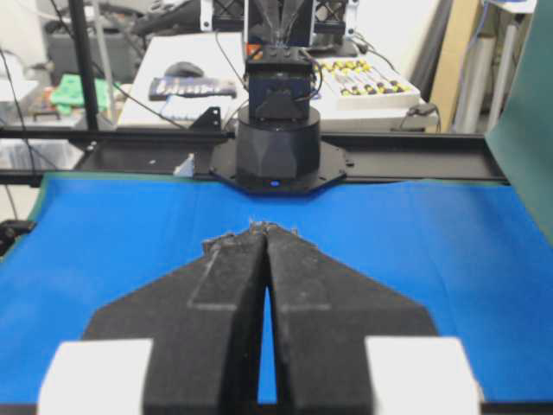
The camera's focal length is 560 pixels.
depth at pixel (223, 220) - 0.747 m
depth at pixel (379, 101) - 1.208 m
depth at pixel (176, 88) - 1.246 m
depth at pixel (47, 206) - 0.764 m
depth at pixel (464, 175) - 0.898 m
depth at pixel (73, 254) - 0.666 m
